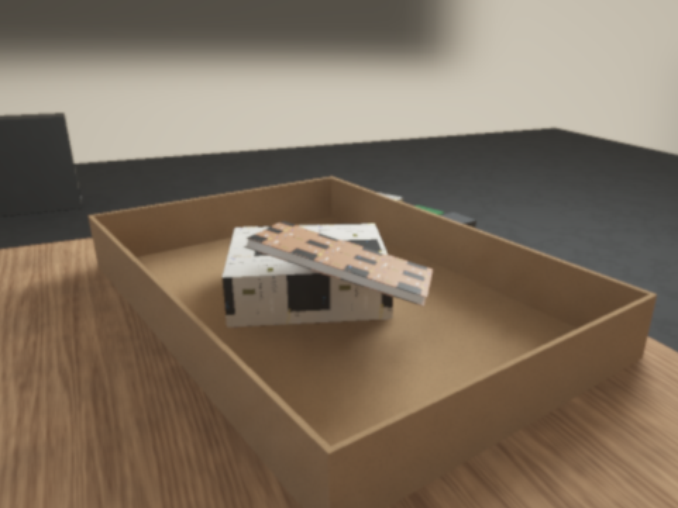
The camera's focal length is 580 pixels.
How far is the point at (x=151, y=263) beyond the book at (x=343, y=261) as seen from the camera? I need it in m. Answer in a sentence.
The point at (x=151, y=263) is farther by 0.258 meters.
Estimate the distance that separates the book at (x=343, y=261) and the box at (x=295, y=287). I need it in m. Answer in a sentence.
That's roughly 0.089 meters.
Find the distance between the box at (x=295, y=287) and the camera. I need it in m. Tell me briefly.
Roughly 0.659 meters from the viewpoint.
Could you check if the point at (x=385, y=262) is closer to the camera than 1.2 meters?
yep
